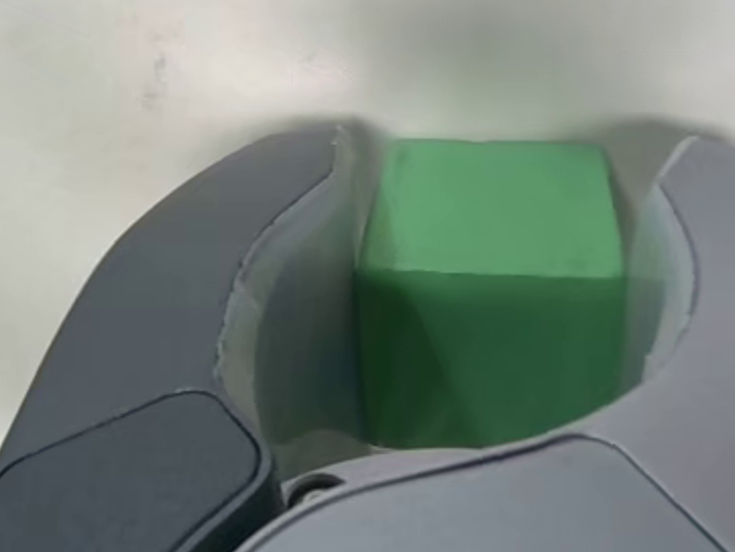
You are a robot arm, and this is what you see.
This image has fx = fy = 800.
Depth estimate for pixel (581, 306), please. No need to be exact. The camera sees pixel (581, 306) at a depth of 12 cm.
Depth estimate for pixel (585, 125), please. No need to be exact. The camera sees pixel (585, 125) at a depth of 15 cm.
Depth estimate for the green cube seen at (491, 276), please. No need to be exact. The camera sees the green cube seen at (491, 276) at a depth of 12 cm.
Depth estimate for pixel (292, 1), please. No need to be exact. The camera sees pixel (292, 1) at a depth of 14 cm.
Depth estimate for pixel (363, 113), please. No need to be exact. The camera sees pixel (363, 113) at a depth of 15 cm.
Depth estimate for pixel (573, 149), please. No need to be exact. The camera sees pixel (573, 149) at a depth of 14 cm.
